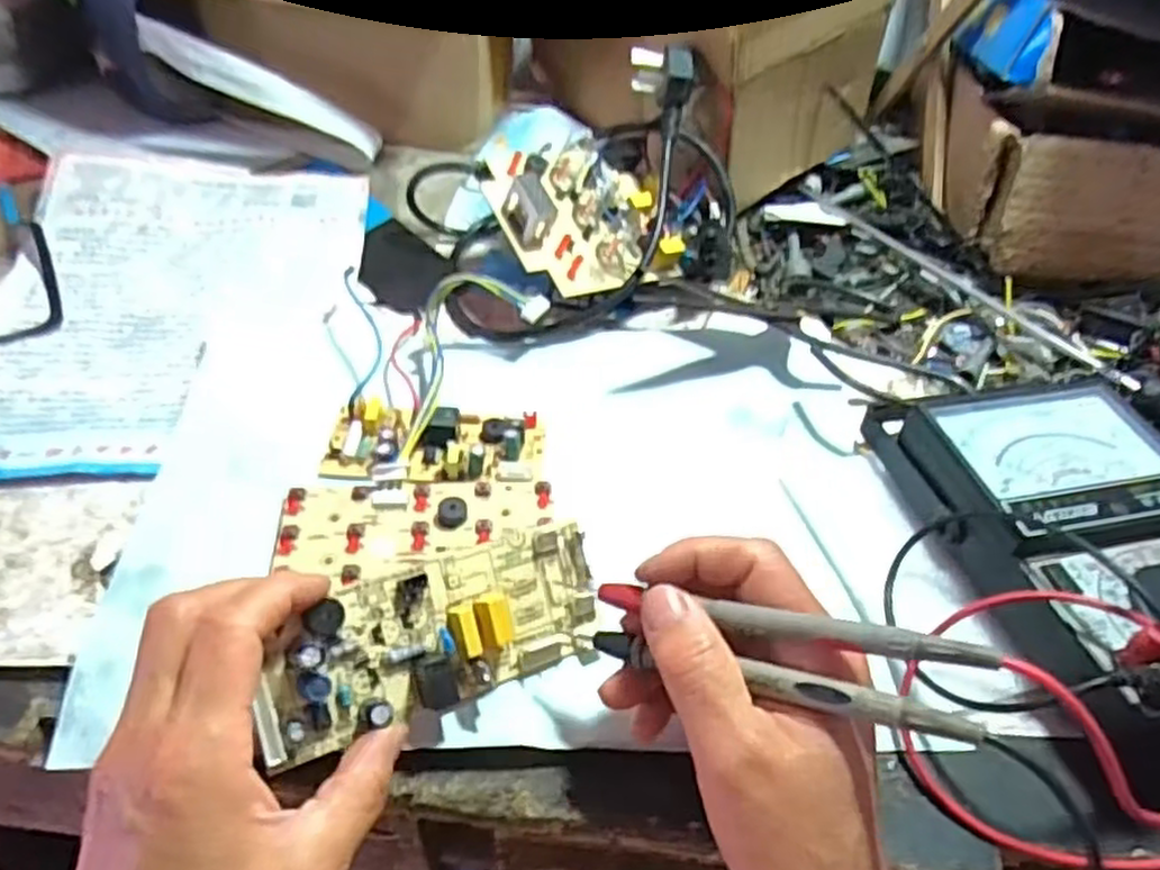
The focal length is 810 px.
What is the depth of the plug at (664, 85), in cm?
50.6
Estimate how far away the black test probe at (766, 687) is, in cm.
26.1
